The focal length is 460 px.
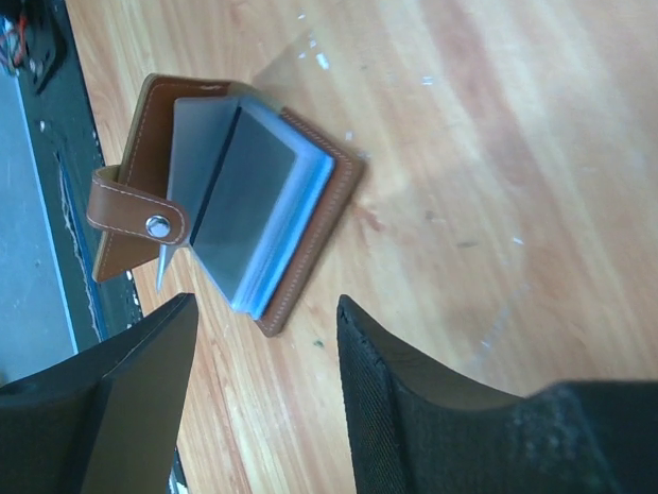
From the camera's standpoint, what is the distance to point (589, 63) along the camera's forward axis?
0.488 ft

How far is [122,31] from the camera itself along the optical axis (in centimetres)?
31.5

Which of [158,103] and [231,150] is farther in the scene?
[231,150]

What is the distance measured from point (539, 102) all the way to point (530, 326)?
7.5 cm

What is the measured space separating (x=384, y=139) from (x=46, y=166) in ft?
1.19

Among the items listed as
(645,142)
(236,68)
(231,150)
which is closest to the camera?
(645,142)

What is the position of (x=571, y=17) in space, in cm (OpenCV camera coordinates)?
(7.6, -7.2, 15.1)

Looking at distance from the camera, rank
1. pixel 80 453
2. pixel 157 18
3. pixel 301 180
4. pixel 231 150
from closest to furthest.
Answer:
pixel 80 453 < pixel 301 180 < pixel 231 150 < pixel 157 18

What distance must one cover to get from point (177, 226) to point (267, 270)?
5.4 centimetres

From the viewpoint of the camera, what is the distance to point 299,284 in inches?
8.69

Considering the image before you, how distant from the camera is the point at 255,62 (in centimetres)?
23.5

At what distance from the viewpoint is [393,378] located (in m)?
0.08

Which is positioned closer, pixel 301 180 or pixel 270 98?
pixel 301 180

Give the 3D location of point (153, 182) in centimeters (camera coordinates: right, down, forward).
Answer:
(-7.9, -2.9, 19.7)

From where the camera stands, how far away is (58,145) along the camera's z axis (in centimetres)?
38.6

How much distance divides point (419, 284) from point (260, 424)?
5.11 inches

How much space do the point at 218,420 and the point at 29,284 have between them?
31.8cm

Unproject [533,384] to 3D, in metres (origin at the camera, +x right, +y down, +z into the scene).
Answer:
(0.070, 0.047, 0.166)

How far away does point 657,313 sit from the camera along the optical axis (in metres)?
0.14

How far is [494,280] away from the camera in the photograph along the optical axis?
6.73 inches

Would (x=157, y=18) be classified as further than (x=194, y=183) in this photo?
Yes

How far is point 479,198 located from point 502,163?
0.01 m

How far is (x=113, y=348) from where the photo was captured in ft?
0.30
